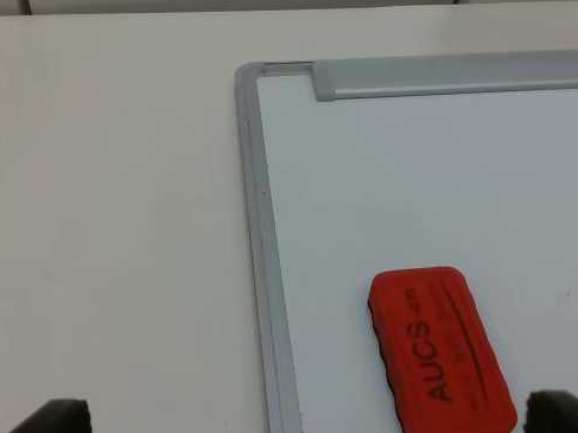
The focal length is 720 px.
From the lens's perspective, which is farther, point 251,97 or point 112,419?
point 251,97

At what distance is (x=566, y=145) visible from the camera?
0.549 meters

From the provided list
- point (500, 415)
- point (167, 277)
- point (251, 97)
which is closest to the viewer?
point (500, 415)

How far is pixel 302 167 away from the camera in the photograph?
523mm

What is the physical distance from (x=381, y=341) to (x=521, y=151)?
0.698 feet

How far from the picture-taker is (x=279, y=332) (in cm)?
43.0

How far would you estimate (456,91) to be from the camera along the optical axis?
58.6 cm

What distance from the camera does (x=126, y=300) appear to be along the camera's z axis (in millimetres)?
440

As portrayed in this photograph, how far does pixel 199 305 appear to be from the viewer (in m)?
0.440

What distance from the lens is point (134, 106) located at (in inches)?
22.08

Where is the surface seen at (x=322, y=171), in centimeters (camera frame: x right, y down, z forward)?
(2.4, -3.3, 52.3)

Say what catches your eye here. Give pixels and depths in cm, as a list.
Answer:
- eraser (440,360): 39.8 cm

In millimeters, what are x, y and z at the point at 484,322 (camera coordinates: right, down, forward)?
(119, 64, 441)

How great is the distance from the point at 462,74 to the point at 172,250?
0.940 feet

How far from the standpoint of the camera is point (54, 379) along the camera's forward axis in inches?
15.85

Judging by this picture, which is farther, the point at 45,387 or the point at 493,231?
the point at 493,231

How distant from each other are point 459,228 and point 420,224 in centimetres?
2.6

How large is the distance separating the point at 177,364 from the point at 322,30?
347 mm
